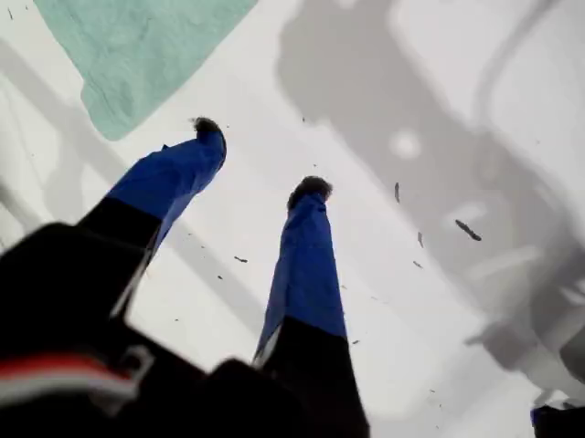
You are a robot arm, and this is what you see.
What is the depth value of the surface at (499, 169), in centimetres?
19.7 centimetres.
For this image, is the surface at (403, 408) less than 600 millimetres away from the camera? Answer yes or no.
Yes.
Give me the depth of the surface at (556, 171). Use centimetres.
18.6 centimetres.
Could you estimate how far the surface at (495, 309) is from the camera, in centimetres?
23.3 centimetres.
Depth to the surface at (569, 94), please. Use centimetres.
17.0 centimetres.
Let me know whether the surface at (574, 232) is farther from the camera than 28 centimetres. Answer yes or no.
No.
